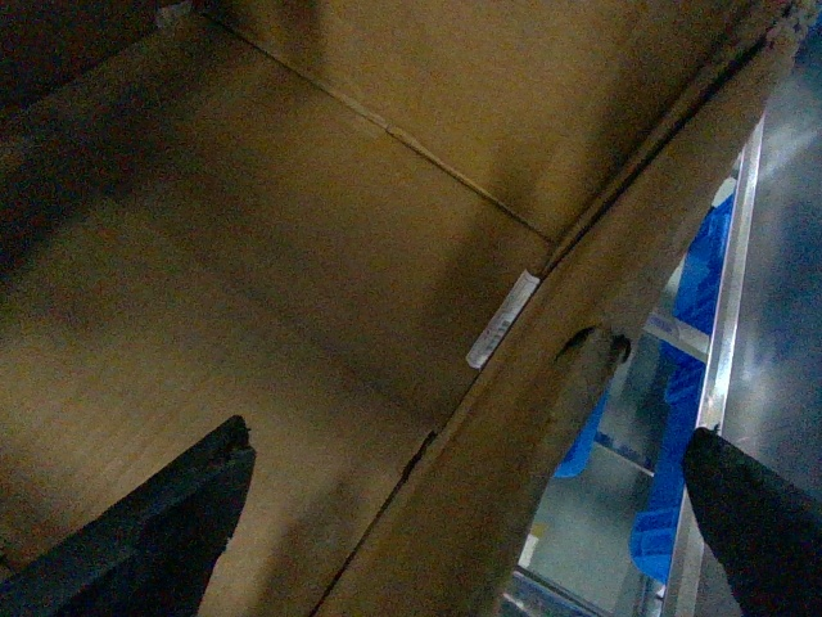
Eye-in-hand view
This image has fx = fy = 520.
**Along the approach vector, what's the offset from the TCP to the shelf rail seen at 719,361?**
~10.0in

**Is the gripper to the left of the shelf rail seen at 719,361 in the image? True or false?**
True

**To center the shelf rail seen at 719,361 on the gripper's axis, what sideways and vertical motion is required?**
Right 8.7in, down 6.2in

